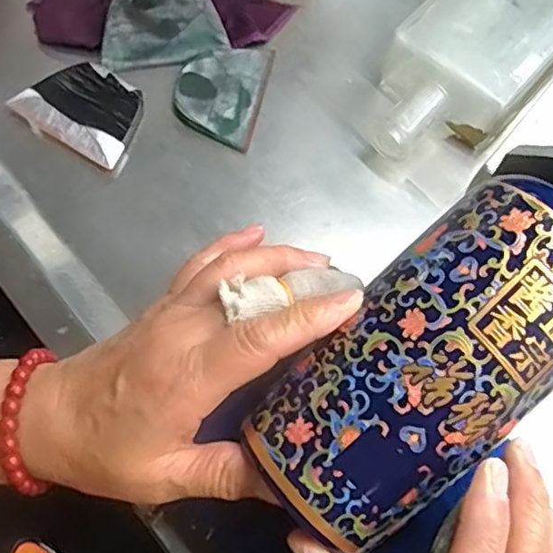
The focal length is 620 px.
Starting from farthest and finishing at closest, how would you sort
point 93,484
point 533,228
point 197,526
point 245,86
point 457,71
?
point 245,86, point 457,71, point 197,526, point 93,484, point 533,228

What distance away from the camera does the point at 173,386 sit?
0.798ft

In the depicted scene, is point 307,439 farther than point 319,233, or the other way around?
point 319,233

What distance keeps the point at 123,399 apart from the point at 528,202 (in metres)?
0.178

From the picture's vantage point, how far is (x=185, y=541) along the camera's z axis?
1.002ft

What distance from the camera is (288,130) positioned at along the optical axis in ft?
1.371

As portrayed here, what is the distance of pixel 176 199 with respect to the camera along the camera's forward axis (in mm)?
397

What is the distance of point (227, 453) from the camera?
25.4cm

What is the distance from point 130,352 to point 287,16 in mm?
305

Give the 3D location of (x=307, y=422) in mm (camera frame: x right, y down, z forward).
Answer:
(12, 56, 236)

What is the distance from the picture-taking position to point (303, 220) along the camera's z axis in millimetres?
392

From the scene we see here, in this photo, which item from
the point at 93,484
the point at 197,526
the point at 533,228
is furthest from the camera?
the point at 197,526

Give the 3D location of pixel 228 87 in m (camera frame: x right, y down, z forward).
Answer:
(-0.032, -0.128, 0.418)

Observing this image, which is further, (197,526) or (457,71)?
(457,71)

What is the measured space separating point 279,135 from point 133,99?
10.1 centimetres

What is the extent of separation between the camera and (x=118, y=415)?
0.250 meters

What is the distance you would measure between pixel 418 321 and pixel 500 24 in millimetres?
260

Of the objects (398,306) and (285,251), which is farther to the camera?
(285,251)

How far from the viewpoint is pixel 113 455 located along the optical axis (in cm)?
25.0

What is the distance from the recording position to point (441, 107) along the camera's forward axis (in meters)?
0.392

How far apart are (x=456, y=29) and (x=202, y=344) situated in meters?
0.273

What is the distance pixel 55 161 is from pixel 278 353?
24.0cm

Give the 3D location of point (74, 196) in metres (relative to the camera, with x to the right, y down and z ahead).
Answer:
(-0.128, -0.051, 0.397)
